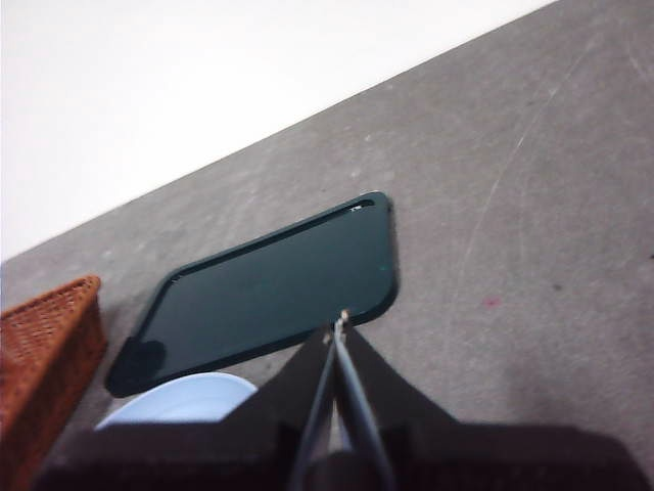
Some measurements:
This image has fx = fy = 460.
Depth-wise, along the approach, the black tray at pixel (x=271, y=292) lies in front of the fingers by 244 mm.
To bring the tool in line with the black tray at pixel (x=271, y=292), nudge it left.
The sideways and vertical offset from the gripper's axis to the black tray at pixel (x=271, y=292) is 54 mm left and 107 mm down.
